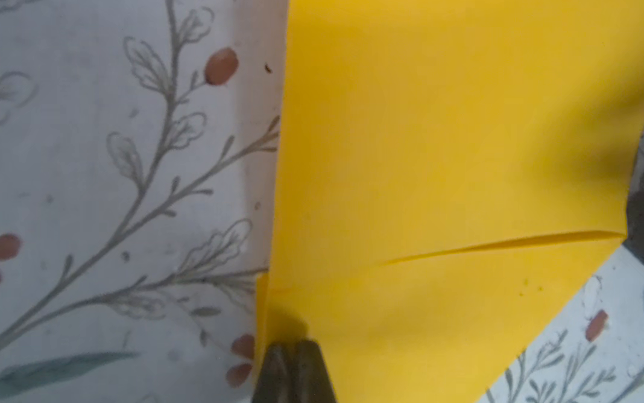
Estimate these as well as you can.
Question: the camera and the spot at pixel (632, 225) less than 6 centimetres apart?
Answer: no

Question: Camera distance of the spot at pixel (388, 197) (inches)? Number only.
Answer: 3.9

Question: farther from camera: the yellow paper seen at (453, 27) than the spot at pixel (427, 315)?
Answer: no

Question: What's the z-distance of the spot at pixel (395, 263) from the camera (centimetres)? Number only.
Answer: 10.4

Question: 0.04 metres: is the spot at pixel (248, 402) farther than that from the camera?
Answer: yes

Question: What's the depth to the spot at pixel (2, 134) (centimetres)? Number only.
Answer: 7.1

